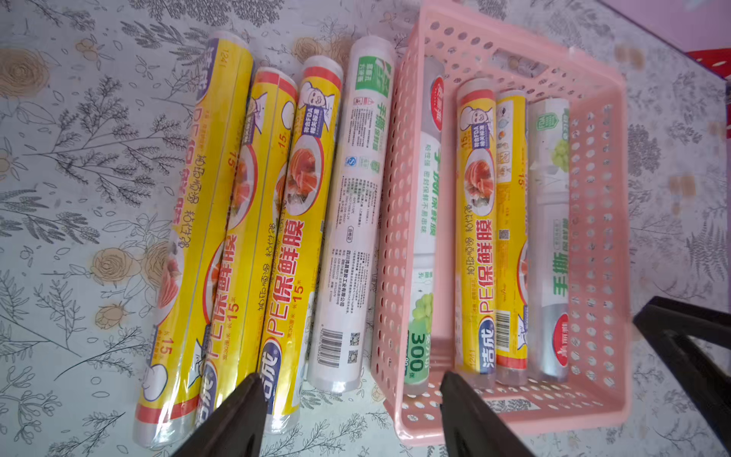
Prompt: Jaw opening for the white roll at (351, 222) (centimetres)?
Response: 4.6 cm

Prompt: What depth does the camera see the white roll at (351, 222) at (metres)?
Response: 0.226 m

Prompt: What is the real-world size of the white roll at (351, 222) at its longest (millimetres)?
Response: 302 mm

